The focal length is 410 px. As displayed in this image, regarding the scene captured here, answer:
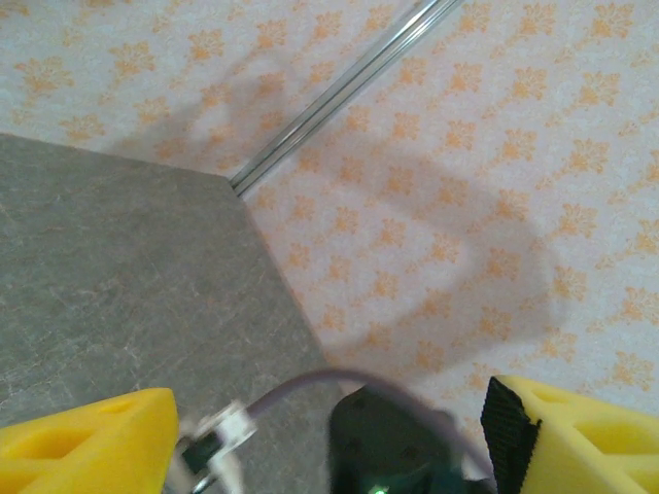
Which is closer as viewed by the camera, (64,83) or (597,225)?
(64,83)

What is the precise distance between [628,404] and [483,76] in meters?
0.53

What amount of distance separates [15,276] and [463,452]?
17.02 inches

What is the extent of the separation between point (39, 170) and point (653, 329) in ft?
2.72

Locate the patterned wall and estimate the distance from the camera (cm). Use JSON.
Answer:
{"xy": [463, 154], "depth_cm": 66.1}

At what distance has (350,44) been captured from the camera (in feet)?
2.19

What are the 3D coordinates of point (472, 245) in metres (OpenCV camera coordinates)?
(0.241, -0.004, 0.659)

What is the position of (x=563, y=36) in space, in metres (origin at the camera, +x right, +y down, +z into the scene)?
(0.352, -0.312, 0.591)

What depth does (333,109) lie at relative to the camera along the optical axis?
75.0 cm

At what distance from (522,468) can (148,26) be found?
54.4cm

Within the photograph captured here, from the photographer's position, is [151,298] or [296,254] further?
[296,254]

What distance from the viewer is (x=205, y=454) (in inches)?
8.65

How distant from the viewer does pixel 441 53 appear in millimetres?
673

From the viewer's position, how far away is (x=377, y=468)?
0.622ft

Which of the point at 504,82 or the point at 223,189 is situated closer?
the point at 504,82

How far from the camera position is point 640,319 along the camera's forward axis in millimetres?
556

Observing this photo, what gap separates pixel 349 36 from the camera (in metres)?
0.65

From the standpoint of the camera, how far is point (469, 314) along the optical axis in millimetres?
662
